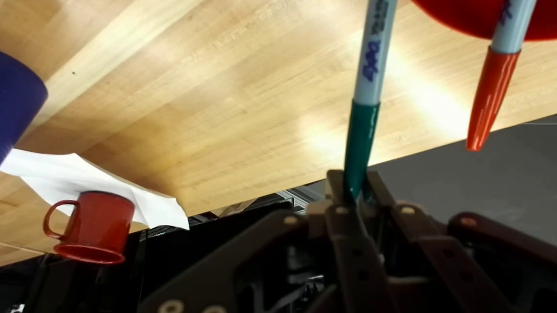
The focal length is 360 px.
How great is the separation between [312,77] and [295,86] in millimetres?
17

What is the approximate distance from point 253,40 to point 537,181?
1660mm

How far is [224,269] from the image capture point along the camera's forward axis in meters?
0.10

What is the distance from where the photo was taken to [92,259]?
0.54 m

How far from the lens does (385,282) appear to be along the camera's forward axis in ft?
0.28

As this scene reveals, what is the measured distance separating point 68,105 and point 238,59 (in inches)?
7.07

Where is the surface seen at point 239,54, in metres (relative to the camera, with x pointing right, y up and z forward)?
(-0.029, 0.077, 0.270)

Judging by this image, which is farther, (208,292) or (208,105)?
(208,105)

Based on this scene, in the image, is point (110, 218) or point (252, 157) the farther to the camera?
point (110, 218)

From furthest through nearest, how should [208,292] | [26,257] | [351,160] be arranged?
[26,257], [351,160], [208,292]

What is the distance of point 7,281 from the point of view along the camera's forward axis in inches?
186.47

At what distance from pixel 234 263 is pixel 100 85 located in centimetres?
27.2

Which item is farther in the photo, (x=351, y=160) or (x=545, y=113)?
(x=545, y=113)

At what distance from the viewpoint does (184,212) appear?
21.47 inches

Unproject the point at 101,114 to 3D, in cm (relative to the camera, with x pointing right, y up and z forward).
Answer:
(-16.9, 4.1, 34.9)

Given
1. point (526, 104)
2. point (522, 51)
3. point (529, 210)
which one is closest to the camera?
point (522, 51)

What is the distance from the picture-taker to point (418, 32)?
0.24 metres

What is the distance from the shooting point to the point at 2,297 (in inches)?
181.86

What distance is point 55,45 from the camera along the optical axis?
0.28m

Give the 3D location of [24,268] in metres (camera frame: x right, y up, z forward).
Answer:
(-3.372, -1.491, 4.869)

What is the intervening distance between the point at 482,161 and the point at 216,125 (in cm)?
153.7

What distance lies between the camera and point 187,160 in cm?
42.0

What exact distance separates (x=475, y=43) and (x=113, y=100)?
0.988 feet
